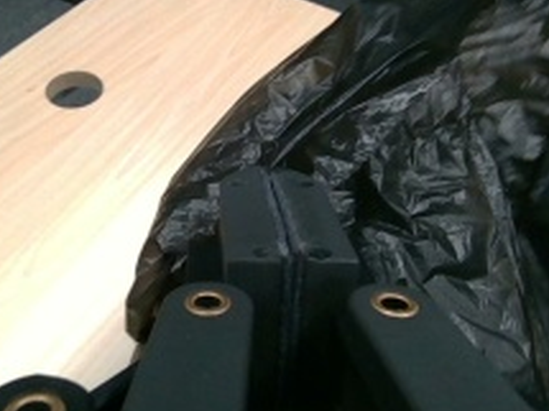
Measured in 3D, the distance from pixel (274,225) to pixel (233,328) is 27 mm.
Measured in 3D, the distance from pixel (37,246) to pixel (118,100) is 154 mm.
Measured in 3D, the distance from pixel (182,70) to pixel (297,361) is 447 mm.
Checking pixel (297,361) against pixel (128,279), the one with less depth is pixel (297,361).
